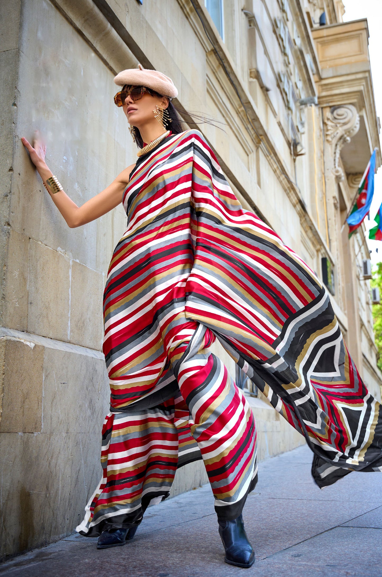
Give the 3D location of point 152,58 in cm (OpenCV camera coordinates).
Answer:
(-29, -172, 408)

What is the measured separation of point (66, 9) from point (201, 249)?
5.81 feet

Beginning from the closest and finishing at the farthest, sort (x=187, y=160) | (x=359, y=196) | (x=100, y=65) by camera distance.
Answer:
(x=187, y=160), (x=100, y=65), (x=359, y=196)

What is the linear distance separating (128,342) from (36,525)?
85 centimetres

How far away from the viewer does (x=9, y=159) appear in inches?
94.7

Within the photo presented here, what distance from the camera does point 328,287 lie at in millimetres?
14250

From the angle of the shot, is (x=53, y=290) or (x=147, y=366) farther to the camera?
(x=53, y=290)

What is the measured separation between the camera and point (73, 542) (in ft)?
7.65

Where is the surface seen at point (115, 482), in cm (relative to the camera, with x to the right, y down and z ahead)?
(-31, 79, 221)

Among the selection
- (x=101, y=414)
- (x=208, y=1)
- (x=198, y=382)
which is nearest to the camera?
(x=198, y=382)

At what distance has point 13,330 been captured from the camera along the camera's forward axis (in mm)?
2309

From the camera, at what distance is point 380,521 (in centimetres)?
251

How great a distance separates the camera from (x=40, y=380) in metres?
2.41

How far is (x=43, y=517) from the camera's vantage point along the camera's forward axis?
233cm

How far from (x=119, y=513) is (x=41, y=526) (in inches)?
15.0

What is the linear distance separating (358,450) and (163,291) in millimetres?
1139

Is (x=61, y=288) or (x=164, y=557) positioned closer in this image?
(x=164, y=557)

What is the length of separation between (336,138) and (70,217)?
51.0 feet

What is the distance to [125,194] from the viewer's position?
2.50m

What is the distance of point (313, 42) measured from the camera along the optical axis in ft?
51.9

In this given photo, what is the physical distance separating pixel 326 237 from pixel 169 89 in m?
13.6

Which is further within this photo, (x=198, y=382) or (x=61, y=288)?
(x=61, y=288)

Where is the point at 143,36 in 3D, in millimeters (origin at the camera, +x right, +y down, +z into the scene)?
(-339, -1818, 3941)
